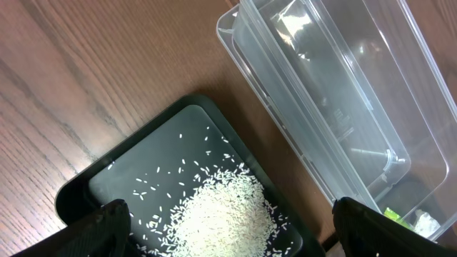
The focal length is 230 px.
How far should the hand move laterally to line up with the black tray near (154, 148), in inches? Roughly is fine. Left: 4 in.
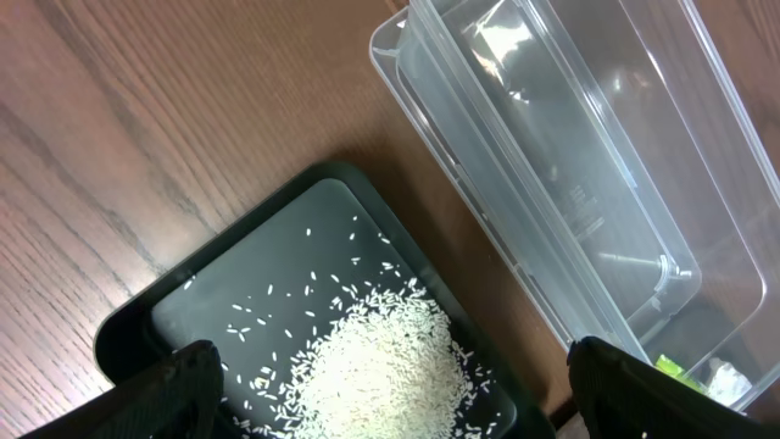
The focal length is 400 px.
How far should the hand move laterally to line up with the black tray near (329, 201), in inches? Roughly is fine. Left: 2 in.
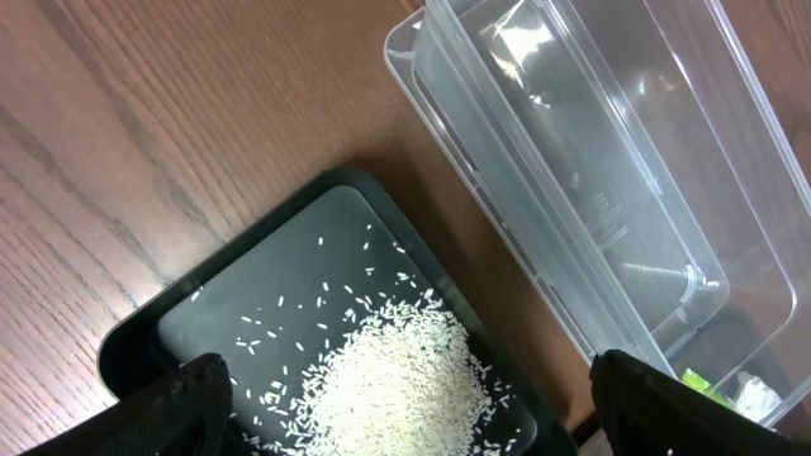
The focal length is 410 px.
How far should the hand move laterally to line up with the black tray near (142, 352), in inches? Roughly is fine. Left: 7 in.
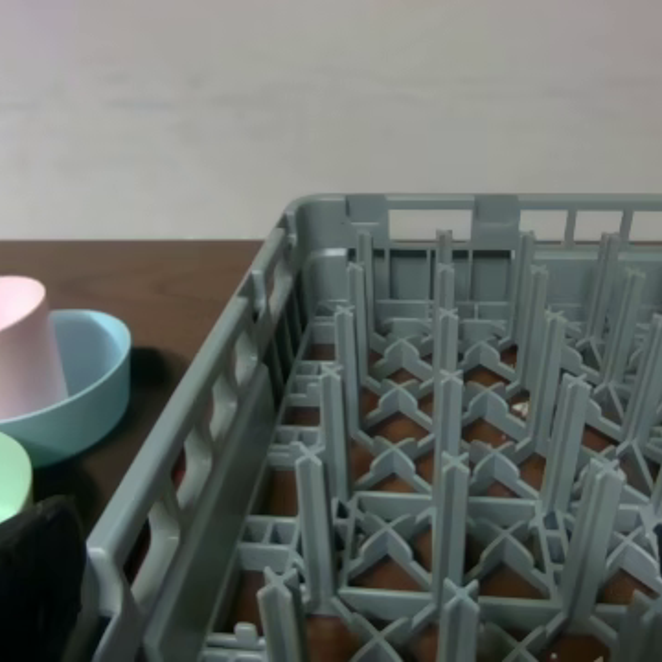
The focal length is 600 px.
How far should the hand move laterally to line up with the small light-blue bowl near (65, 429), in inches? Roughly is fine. Left: 7 in.
